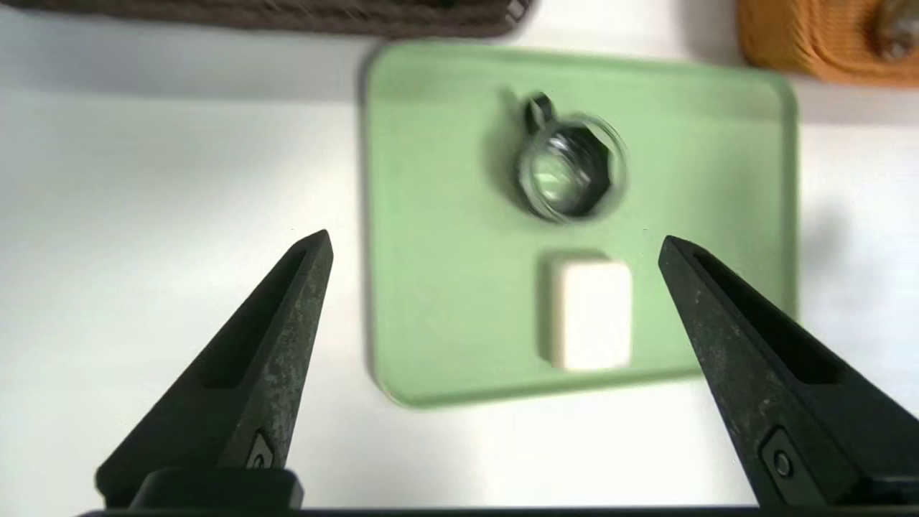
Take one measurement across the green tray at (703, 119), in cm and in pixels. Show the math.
Physical span ≈ 27.1 cm
Edges: (581, 56), (581, 388)
Span in pixels = 388 - 56 = 332 px
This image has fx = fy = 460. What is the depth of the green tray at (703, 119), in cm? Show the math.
Depth = focal length × physical span / span in pixels = 460 × 27.1 / 332 = 37.5 cm
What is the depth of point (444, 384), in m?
0.355
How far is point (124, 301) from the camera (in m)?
0.303
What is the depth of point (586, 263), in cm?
35.3
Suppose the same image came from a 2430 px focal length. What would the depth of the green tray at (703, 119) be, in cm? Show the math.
Depth = focal length × physical span / span in pixels = 2430 × 27.1 / 332 = 198.4 cm
